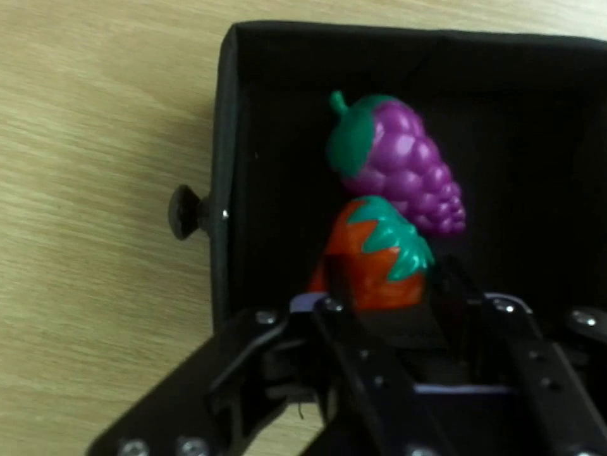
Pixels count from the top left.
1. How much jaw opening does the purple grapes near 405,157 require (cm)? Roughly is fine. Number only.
4
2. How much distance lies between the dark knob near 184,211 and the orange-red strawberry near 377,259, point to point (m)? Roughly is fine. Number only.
0.09
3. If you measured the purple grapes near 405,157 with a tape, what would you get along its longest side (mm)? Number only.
65
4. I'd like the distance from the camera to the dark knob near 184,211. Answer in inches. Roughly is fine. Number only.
8
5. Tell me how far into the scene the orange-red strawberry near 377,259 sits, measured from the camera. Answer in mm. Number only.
164
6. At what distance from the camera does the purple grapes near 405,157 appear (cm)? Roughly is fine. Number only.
18
